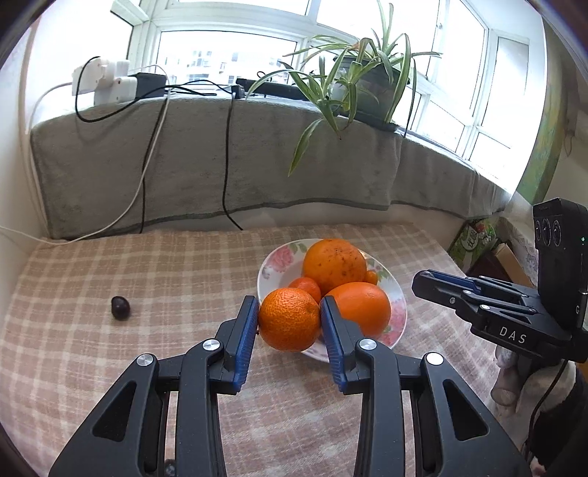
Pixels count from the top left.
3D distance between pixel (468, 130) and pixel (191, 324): 228 cm
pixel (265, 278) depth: 24 cm
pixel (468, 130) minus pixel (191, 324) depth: 111 cm
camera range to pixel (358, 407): 16 cm
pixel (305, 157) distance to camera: 34 cm
